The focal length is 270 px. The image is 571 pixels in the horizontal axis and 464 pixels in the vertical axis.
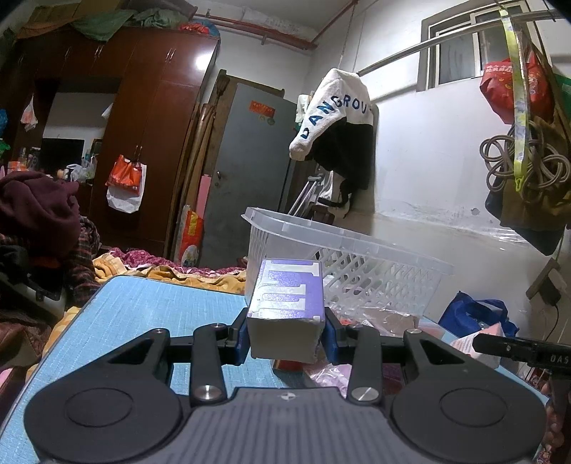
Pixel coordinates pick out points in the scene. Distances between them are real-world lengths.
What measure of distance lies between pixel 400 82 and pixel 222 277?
1.418 metres

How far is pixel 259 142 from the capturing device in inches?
100.06

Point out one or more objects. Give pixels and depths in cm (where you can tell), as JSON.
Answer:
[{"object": "wardrobe", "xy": [143, 143], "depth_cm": 190.7}, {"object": "clear white plastic basket", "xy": [343, 264]}, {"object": "blue table", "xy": [157, 307], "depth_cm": 27.4}]

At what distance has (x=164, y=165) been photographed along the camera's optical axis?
202.2 cm

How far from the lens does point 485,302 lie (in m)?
0.662

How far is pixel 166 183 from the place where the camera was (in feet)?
6.788

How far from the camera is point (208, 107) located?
2.386 m

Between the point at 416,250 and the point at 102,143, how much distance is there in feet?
8.112

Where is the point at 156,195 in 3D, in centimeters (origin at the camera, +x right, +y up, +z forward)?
(-110.5, 49.4, 205.9)

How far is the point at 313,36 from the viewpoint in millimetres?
2334

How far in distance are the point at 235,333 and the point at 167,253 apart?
2.423 meters

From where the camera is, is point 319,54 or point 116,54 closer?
point 116,54

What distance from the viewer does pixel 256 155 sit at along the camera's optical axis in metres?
2.570

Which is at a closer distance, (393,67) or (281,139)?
(393,67)

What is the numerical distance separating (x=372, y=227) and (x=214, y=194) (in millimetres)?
1737

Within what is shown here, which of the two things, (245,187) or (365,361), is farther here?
(245,187)

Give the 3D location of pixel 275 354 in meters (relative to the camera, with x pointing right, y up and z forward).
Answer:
(-0.005, -0.053, 0.133)

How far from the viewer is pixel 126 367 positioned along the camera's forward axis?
64mm
